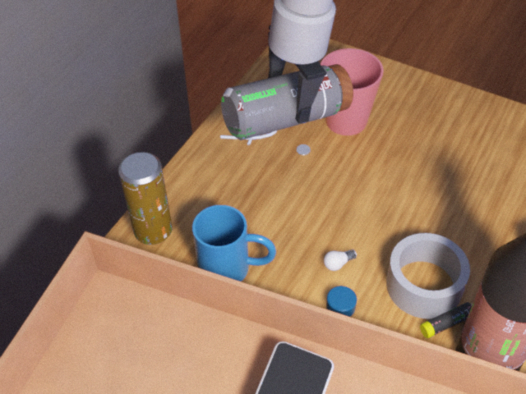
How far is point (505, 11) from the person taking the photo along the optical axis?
2.74 metres

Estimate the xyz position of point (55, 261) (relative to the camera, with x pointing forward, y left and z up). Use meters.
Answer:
(1.398, 0.387, -0.120)

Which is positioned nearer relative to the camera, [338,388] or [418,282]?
[338,388]

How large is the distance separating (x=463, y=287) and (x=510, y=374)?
136mm

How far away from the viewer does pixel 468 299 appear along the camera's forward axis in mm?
951

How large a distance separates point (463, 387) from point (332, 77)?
392 mm

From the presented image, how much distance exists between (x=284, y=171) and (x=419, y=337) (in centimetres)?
31.7

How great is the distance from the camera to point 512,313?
75.2cm

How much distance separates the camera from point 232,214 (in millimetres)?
945

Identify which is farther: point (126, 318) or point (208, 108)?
point (208, 108)

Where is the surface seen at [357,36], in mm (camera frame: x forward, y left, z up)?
(2660, -334, 571)

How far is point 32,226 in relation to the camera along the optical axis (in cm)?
129.0

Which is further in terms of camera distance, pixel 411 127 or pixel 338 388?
pixel 411 127

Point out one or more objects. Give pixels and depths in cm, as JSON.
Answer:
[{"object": "marker", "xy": [445, 320], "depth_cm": 91.1}, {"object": "cup", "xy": [363, 99], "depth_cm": 106.9}]

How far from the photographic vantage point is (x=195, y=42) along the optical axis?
8.701 ft

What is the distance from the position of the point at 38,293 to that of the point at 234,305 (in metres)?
0.61

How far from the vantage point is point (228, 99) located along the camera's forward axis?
33.92 inches

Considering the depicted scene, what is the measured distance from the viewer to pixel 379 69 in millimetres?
1084
